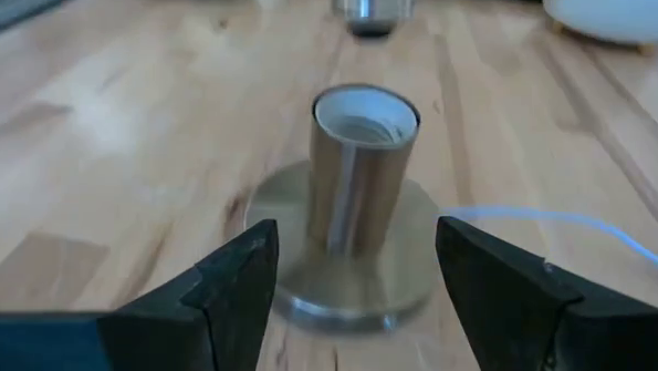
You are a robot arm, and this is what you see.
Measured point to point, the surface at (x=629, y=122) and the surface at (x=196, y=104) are 360mm apart.
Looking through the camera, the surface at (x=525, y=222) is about 211mm away.
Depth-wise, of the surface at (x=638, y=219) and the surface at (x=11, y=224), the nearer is the surface at (x=11, y=224).
